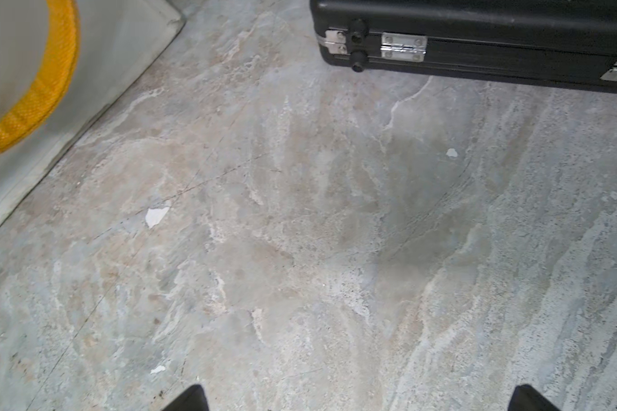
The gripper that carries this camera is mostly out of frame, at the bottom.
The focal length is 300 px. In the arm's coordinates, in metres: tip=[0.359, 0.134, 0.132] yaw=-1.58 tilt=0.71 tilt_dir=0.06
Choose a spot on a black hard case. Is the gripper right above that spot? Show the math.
Black hard case: at (545, 25)
Where the gripper would land: (366, 352)
Error right in the image ≈ 0.118 m
Error up in the image ≈ 0.194 m
Image right, in the arm's axes = (cos(yaw), sin(yaw)) = (cos(-1.58), sin(-1.58)) = (-0.009, -1.000)
Image up, in the arm's axes = (-sin(yaw), cos(yaw)) = (1.000, -0.009)
Move = error right × image right + error up × image up = 0.118 × (-0.009, -1.000) + 0.194 × (1.000, -0.009) = (0.193, -0.120) m
Target = tip + move = (0.359, 0.134) + (0.193, -0.120) = (0.552, 0.014) m
Distance to move = √(0.193² + (-0.120)²) = 0.227 m
Lined up (within 0.02 m)? 0.227 ≥ 0.02, so no
